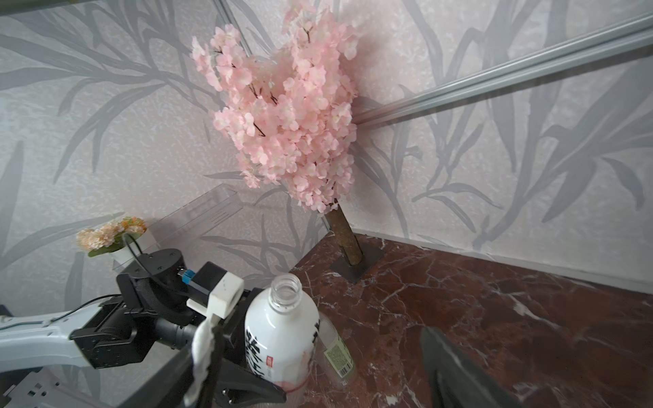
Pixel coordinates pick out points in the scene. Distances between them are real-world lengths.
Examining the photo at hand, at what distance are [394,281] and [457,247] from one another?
20.1 centimetres

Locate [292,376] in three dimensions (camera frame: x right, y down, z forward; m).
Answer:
(-0.025, 0.152, 0.218)

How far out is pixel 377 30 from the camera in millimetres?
490

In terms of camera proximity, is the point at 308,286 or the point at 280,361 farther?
the point at 308,286

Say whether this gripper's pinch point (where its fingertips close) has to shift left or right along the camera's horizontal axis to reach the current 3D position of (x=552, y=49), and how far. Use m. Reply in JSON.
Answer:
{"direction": "right", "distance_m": 0.318}

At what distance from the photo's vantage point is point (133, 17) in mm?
649

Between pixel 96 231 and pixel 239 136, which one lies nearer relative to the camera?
pixel 239 136

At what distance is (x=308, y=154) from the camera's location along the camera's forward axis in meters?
0.506

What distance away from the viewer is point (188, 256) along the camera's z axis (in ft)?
2.502

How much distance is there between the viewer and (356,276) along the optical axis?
70.5 cm

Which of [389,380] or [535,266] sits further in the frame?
[535,266]

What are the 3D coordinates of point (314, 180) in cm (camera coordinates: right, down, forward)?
(-1.2, -5.6, 55.0)

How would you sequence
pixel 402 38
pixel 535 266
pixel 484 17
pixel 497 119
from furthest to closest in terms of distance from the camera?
pixel 535 266 > pixel 402 38 > pixel 497 119 > pixel 484 17

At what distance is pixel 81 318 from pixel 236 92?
16.78 inches

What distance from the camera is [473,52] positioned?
399 mm

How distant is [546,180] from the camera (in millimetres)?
425

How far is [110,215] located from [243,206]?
37.0 cm

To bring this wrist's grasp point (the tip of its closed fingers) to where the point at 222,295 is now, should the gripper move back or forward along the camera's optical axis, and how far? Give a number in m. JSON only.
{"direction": "forward", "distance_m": 0.129}

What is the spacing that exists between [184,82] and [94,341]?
70.5cm

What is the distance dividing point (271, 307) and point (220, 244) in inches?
27.07

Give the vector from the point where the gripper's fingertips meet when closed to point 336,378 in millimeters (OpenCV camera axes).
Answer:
(34, 271, 361)

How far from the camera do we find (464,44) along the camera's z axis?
1.319 ft

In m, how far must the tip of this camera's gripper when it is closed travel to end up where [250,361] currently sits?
0.178

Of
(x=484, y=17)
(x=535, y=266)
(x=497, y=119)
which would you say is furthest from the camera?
(x=535, y=266)

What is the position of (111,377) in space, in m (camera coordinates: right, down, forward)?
(-0.606, 0.469, 0.668)

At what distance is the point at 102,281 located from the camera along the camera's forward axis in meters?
0.643

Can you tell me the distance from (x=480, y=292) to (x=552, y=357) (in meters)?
0.143
